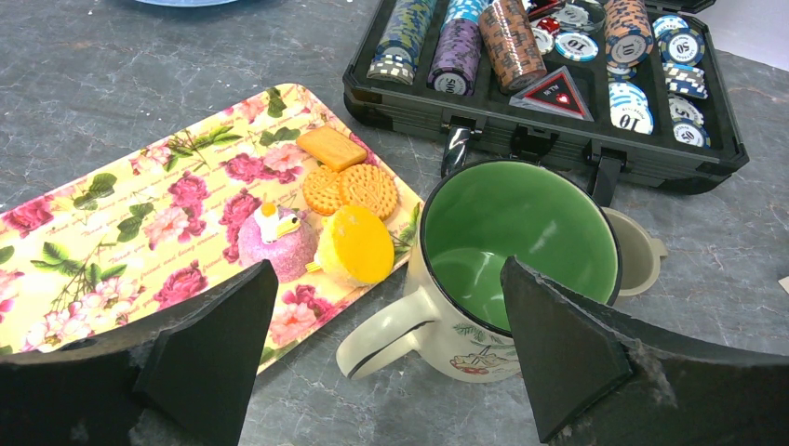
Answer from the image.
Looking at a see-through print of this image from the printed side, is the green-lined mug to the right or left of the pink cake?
right
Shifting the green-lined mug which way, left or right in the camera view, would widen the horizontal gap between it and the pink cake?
right
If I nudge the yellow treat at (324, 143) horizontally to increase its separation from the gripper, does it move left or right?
left
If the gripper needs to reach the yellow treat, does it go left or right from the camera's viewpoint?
left
